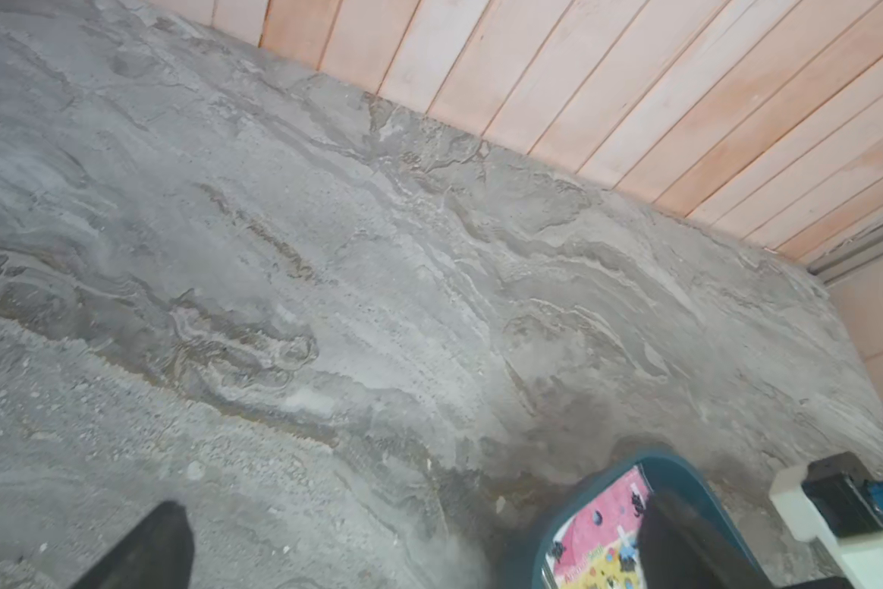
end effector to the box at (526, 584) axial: 11.5 cm
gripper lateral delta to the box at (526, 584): 6.4 cm to the right
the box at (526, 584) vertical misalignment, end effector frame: 22.0 cm down
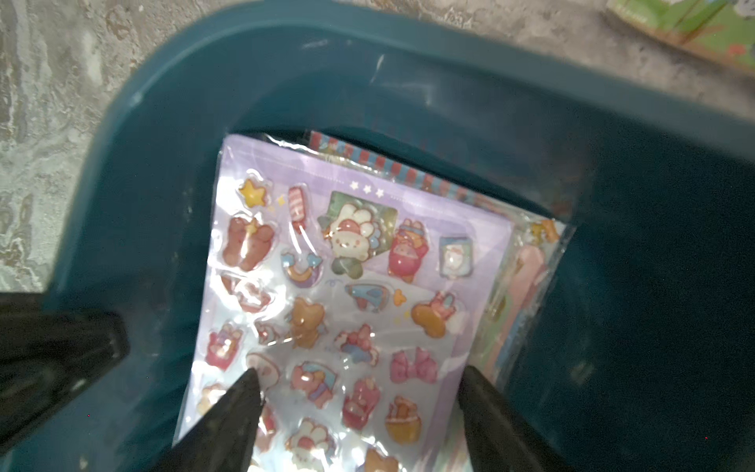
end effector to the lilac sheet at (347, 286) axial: 0.9 cm
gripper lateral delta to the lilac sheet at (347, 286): 0.6 cm to the left
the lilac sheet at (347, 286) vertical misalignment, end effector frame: 3.3 cm up
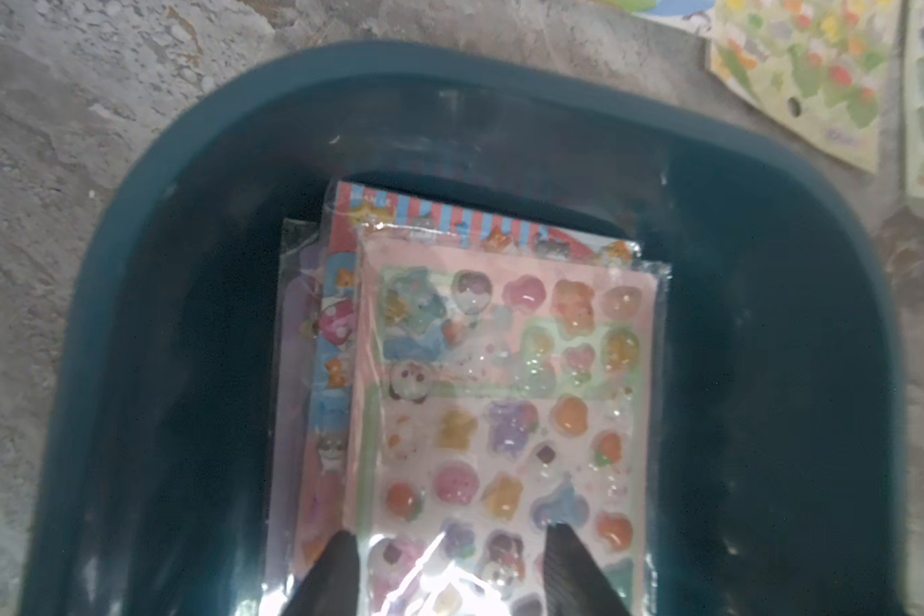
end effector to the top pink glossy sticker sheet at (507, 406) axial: 3.1 cm
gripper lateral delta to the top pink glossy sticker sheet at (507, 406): 1.4 cm to the right
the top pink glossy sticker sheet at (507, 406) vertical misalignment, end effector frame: 0.9 cm up
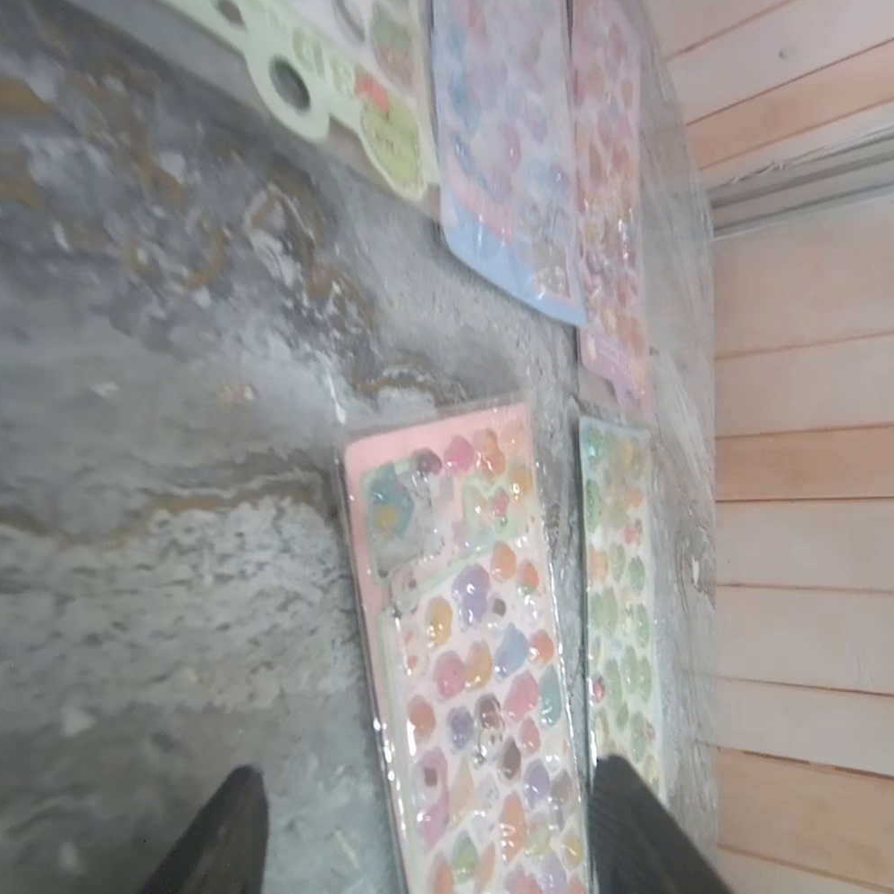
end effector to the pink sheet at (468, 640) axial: 6.0 cm
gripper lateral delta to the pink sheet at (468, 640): 1.0 cm to the right
